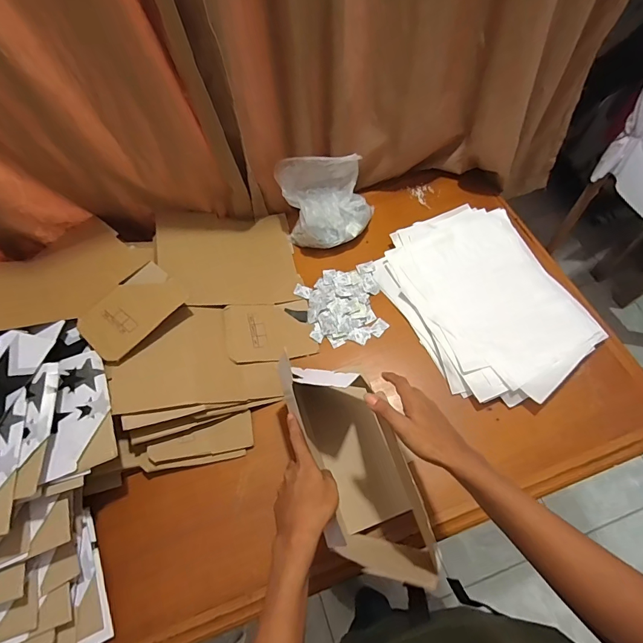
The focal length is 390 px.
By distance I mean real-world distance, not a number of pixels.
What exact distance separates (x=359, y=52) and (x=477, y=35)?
0.23m

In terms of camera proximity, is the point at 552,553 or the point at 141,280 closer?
the point at 552,553

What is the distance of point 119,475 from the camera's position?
2.409 feet

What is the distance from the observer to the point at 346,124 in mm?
834

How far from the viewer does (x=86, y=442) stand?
0.62m

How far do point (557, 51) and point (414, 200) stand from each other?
395 millimetres

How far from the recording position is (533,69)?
0.72m

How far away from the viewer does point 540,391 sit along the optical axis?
2.323 ft

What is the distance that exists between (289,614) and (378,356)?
0.52 m

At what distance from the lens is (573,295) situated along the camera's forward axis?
821mm

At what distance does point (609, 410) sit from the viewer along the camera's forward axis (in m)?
0.73

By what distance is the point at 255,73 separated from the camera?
27.95 inches

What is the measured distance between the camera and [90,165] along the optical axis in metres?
0.75

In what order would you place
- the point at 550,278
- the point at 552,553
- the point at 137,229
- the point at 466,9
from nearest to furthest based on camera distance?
1. the point at 552,553
2. the point at 466,9
3. the point at 550,278
4. the point at 137,229

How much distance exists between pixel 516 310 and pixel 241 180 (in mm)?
639

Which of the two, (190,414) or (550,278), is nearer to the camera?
(190,414)

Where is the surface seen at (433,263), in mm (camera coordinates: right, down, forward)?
(251, -129, 875)

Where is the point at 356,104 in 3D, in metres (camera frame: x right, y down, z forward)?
(0.073, -0.446, 0.802)

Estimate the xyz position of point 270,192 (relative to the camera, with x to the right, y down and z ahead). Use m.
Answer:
(-0.125, -0.316, 0.956)

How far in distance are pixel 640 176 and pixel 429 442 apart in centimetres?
97.7

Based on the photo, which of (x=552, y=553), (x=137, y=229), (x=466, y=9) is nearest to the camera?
(x=552, y=553)

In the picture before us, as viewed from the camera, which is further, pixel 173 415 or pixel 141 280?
pixel 141 280

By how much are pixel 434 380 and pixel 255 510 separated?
422 mm
